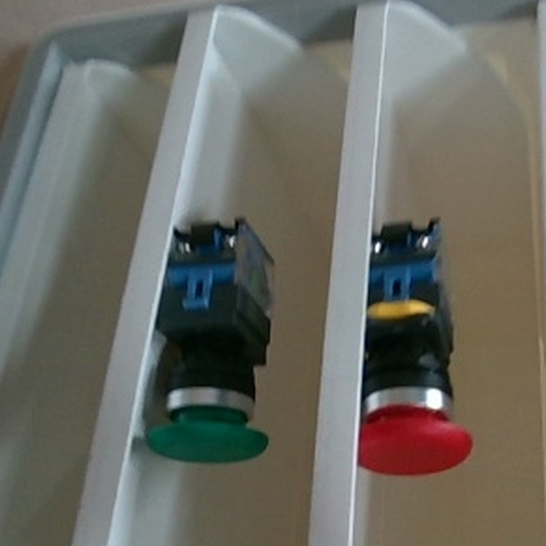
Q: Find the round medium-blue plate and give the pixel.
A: I can't see the round medium-blue plate here.
